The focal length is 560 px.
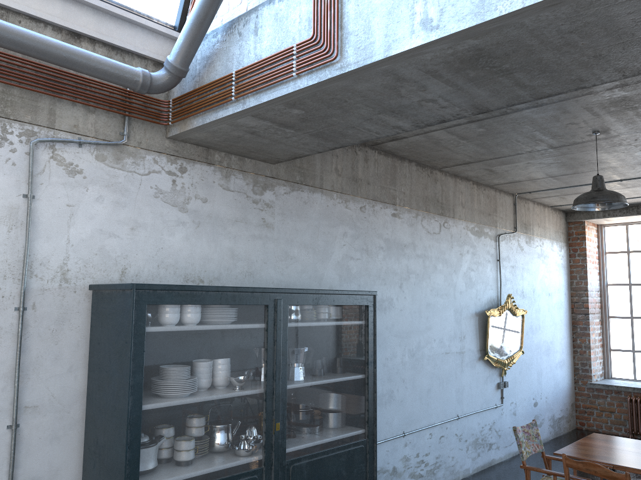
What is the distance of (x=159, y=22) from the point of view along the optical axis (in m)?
4.25

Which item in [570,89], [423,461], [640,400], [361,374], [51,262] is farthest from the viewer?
[640,400]

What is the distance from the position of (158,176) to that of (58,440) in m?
1.91

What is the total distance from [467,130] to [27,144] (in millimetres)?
3896

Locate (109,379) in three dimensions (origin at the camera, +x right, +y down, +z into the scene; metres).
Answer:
(-1.29, 0.85, 3.40)

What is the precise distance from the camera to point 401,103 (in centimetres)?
344

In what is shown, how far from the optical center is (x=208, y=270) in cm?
441

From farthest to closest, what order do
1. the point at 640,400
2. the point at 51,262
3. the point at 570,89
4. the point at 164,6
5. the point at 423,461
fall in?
the point at 640,400 > the point at 423,461 > the point at 164,6 > the point at 51,262 > the point at 570,89

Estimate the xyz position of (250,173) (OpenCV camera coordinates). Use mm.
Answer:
(-609, -576, 4798)

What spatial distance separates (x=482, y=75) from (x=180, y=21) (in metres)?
2.48

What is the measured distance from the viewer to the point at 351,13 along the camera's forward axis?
299 centimetres

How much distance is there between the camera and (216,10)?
3674 millimetres

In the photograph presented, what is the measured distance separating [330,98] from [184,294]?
5.07 feet

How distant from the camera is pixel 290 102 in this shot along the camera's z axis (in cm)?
345

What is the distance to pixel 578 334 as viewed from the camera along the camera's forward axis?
9972mm

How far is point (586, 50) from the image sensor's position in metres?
2.70

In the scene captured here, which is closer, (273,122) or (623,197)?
(273,122)

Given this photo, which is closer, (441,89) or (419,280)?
(441,89)

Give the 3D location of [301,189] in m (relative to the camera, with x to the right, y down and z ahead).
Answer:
(-0.18, -0.48, 5.24)

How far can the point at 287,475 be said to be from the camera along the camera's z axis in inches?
162

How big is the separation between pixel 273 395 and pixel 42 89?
2605 mm

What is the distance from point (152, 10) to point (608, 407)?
9.39 metres

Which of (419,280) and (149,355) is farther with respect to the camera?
(419,280)
